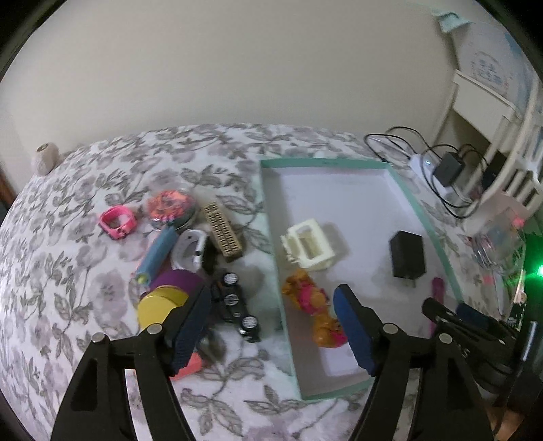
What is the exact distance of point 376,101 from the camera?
38.5 cm

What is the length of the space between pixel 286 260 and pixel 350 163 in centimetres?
19.6

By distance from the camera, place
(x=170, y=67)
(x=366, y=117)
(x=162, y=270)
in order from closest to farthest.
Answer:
(x=162, y=270), (x=170, y=67), (x=366, y=117)

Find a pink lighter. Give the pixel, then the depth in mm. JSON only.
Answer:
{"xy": [437, 288], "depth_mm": 198}

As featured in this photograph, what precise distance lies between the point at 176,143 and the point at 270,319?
36.8cm

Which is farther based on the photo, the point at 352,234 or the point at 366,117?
the point at 366,117

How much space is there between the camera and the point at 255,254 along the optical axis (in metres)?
0.23

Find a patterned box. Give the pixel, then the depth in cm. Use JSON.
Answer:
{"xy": [224, 231], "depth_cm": 22.9}

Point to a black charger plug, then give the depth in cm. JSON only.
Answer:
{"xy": [407, 254], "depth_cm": 20.4}

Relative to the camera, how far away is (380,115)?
414 mm

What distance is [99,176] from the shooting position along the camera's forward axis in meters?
0.31

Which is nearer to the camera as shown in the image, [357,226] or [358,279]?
[358,279]

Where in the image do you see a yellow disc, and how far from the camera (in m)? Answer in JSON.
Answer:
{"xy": [160, 307], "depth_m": 0.125}

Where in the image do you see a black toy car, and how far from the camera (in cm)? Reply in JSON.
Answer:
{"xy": [236, 305], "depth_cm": 16.7}

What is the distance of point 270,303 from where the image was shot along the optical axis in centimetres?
19.9

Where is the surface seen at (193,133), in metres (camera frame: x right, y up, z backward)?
(-0.164, 0.213, -0.387)

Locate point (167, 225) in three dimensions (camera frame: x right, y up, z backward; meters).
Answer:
(-0.120, 0.009, -0.222)

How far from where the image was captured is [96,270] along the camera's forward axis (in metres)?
0.20

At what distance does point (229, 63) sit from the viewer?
330mm

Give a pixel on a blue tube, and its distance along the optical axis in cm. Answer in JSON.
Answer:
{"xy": [156, 254], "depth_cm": 18.6}

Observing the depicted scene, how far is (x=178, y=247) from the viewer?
0.21 meters

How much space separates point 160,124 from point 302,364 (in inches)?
22.37

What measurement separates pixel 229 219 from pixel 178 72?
0.39m
